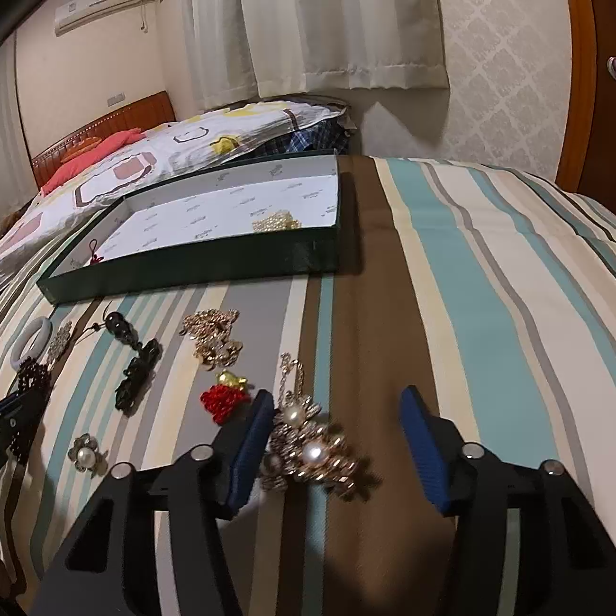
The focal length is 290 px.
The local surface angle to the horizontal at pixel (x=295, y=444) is 6 deg.
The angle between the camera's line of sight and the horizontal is 44 deg.
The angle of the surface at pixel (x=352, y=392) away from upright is 90 deg.
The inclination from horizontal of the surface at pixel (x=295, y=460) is 24 deg.
